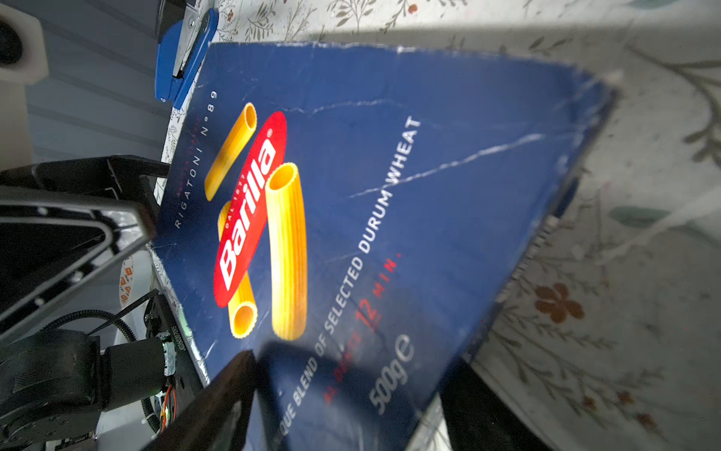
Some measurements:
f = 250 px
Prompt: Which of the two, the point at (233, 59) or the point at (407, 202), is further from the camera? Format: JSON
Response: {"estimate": "point at (233, 59)"}

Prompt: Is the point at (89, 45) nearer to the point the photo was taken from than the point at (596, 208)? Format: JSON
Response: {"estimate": false}

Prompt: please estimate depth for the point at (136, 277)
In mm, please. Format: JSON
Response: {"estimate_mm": 414}

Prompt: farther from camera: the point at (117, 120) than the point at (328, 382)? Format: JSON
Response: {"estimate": true}

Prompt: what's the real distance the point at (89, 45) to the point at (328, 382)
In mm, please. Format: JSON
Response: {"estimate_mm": 582}

